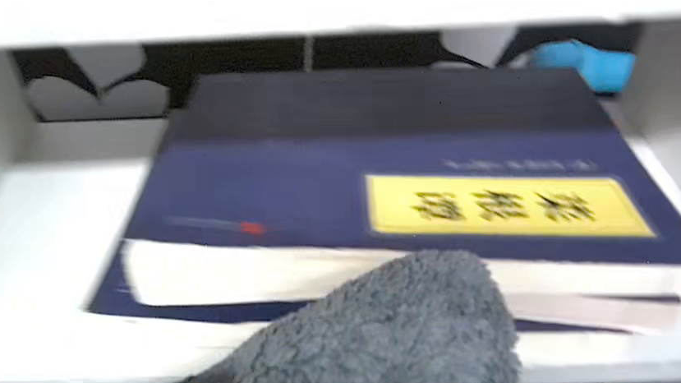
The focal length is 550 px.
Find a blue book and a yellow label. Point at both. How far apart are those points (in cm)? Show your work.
Blue book: at (311, 173), depth ≈ 20.8 cm
Yellow label: at (486, 207), depth ≈ 19.4 cm
Gap in the image plane ≈ 6.2 cm
Depth gap = 20.8 - 19.4 = 1.4 cm
Distance = √(gap in the image plane² + depth gap²) = √(6.2² + 1.4²) = 6.4 cm
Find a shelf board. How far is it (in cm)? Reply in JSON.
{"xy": [10, 340], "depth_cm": 20.0}
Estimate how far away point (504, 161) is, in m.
0.214
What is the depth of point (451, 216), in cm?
18.9
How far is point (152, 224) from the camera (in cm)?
18.6
